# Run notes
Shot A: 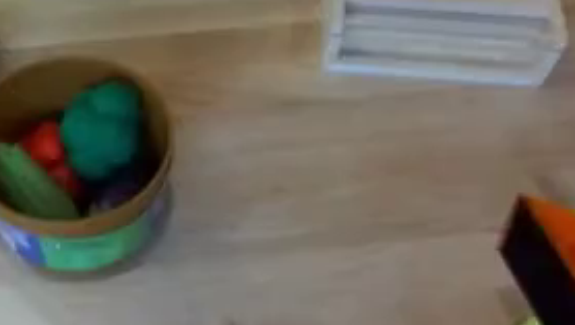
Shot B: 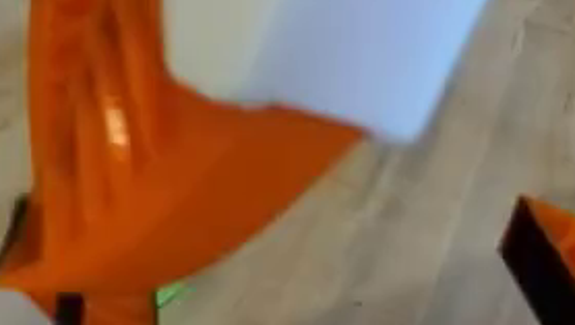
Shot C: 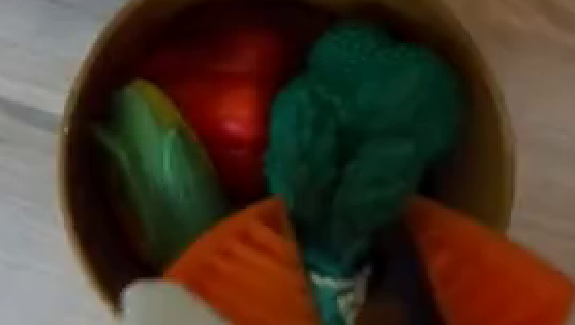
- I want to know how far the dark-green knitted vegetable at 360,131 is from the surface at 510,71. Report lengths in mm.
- roughly 130 millimeters
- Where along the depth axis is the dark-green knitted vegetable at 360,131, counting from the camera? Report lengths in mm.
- roughly 236 millimeters
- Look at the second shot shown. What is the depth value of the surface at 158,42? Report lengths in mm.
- roughly 109 millimeters
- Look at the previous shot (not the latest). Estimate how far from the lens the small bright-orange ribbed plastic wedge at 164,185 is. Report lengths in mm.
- roughly 106 millimeters
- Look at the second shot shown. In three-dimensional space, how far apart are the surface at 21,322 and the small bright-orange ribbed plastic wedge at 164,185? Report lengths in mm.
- roughly 46 millimeters
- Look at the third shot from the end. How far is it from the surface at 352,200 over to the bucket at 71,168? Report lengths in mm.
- roughly 219 millimeters
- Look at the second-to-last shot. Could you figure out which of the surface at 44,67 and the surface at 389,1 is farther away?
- the surface at 44,67
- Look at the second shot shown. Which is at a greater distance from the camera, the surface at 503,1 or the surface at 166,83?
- the surface at 503,1
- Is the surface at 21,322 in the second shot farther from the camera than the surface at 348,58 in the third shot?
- no
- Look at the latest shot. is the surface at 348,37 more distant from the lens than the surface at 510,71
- no
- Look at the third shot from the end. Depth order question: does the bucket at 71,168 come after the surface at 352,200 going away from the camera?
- no
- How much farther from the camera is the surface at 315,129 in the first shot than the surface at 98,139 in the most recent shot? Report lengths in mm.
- 386 millimeters
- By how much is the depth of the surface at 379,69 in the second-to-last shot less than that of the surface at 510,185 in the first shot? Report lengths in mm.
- 527 millimeters
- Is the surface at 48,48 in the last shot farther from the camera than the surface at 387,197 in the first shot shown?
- no
